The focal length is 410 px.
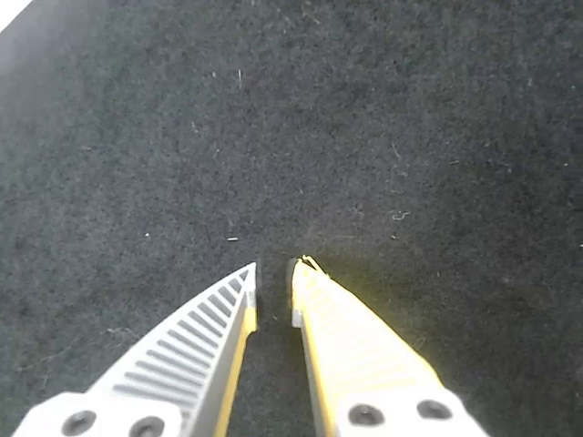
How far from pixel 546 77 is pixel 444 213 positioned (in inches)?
2.06

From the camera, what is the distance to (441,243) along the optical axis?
13.4 centimetres

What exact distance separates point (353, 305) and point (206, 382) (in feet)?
0.139

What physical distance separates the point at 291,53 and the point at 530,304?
0.367 ft

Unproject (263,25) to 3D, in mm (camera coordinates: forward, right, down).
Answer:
(127, -5, -57)

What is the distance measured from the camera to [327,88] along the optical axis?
0.129 meters

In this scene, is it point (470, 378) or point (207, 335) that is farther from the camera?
point (470, 378)

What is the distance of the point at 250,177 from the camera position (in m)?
0.131

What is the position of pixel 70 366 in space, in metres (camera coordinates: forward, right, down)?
(0.136, -0.069, 0.050)

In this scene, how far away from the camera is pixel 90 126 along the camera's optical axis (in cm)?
12.9

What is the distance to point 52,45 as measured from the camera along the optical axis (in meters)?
0.127

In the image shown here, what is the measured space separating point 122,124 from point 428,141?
0.096 m

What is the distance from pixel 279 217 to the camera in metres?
0.132

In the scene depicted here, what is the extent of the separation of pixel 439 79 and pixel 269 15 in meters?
0.056

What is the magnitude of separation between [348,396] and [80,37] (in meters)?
0.125

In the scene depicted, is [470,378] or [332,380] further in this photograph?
[470,378]

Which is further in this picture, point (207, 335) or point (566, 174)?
point (566, 174)

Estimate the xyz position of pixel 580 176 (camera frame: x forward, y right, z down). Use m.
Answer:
(0.133, 0.096, -0.012)

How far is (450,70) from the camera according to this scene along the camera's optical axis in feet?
0.424

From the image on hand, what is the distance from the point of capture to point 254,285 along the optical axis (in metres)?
0.118

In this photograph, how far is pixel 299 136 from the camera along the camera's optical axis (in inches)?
5.12
